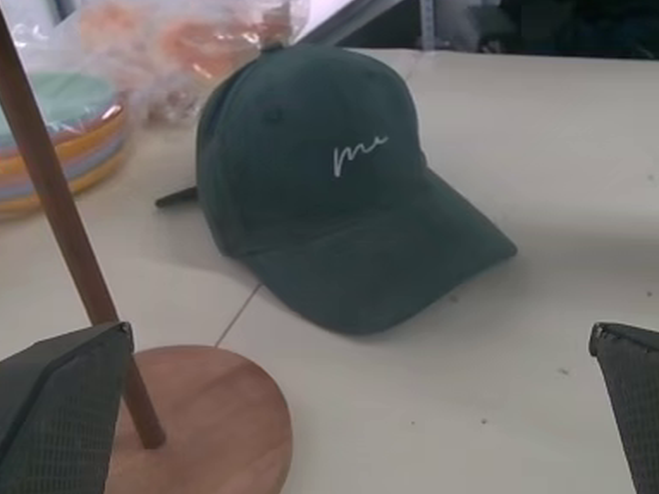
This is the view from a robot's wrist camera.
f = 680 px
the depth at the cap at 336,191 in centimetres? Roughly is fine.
The camera is 44cm from the cap at 336,191.
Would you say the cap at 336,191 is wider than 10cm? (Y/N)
Y
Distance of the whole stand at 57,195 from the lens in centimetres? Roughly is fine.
Maybe 25cm.
